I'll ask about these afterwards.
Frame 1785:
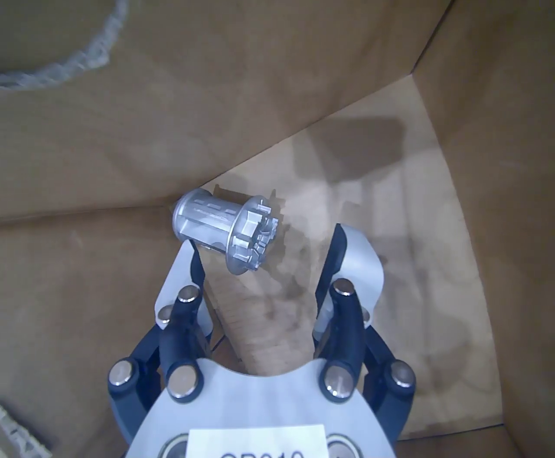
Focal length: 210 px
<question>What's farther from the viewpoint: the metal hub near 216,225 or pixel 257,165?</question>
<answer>Pixel 257,165</answer>
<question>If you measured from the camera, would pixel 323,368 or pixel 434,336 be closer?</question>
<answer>Pixel 323,368</answer>
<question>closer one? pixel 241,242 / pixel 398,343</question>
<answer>Pixel 241,242</answer>
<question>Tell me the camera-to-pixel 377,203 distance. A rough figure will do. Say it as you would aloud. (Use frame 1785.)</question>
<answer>Sixteen centimetres</answer>
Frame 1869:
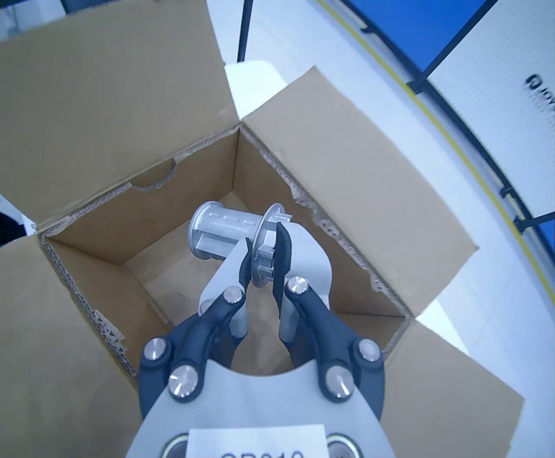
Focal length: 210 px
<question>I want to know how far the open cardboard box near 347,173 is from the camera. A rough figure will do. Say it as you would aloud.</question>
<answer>Twenty-five centimetres</answer>
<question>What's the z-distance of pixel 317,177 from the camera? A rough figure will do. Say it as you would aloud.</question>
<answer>Twenty-five centimetres</answer>
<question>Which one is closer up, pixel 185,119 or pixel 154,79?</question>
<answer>Pixel 154,79</answer>
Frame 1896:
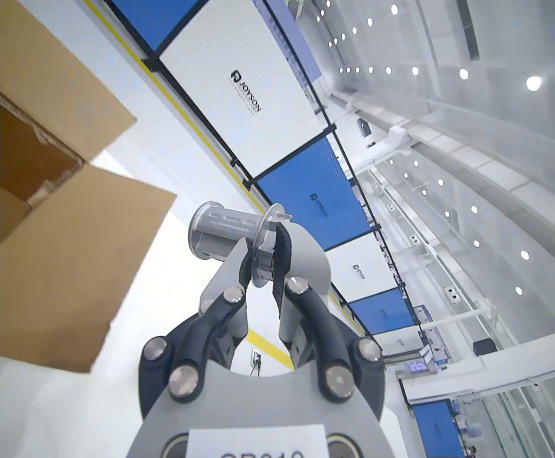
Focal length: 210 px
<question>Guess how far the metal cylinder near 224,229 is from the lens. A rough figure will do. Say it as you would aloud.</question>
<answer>Fifteen centimetres</answer>
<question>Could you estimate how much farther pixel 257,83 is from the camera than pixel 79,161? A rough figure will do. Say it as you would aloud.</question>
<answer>One hundred seventy-one centimetres</answer>
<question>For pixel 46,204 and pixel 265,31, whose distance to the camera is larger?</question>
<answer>Pixel 265,31</answer>
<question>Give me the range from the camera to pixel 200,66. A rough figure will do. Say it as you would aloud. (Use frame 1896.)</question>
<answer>One hundred ninety-one centimetres</answer>
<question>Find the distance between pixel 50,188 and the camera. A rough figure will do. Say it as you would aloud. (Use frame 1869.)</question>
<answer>Seventeen centimetres</answer>
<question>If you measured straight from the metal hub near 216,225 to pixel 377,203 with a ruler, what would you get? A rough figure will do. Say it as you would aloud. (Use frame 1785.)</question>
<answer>Twelve centimetres</answer>
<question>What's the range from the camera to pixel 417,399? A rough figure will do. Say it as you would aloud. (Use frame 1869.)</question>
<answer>Nineteen centimetres</answer>
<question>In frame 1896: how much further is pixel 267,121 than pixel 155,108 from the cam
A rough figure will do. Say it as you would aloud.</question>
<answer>Fifty-three centimetres</answer>
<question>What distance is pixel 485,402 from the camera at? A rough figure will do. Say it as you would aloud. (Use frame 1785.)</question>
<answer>Fifteen centimetres</answer>
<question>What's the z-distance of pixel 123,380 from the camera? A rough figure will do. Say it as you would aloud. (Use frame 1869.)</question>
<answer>Fifteen centimetres</answer>
